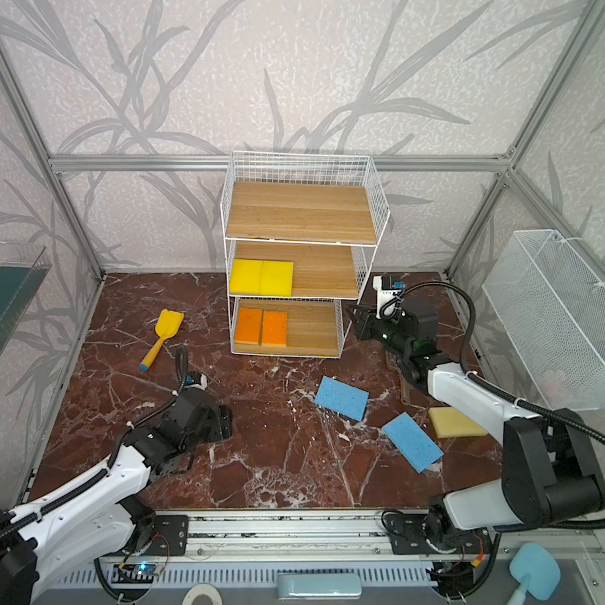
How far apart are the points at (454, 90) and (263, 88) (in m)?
0.442
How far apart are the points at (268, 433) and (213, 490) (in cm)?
17.6
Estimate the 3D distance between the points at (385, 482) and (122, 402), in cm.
65.5
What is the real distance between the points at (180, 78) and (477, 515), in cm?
101.6
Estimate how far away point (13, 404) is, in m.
0.864
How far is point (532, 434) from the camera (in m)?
0.448
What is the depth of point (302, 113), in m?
0.896
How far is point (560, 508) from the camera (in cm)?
43.3
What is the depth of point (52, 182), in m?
0.980
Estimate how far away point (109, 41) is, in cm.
77.5
